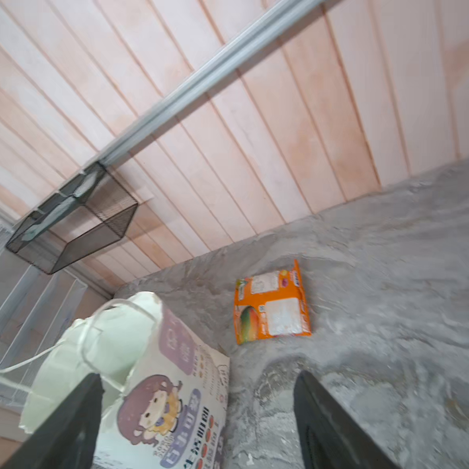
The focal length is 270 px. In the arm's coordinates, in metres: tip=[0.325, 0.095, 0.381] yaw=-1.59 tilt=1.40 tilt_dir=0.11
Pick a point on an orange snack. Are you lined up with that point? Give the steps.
Orange snack: pixel (271, 310)
Where the gripper would land if lowered straight down: below the picture
Offset right in the picture ~ -0.091 m
Offset up in the picture ~ 0.265 m
Picture right, in the arm's axes = (cos(yaw), sin(yaw)) = (cos(-1.59), sin(-1.59)) = (-0.019, -1.000)
Picture up, in the arm's axes = (-sin(yaw), cos(yaw)) = (1.000, -0.019)
Move = offset right * picture right + offset up * picture up = -0.091 * (-0.019, -1.000) + 0.265 * (1.000, -0.019) = (0.267, 0.086) m
New position = tip + move = (0.325, 0.095) + (0.267, 0.086) = (0.592, 0.181) m
Length of the move = sqrt(0.267**2 + 0.086**2) = 0.281 m
Lined up (within 0.02 m)? 0.281 >= 0.02, so no
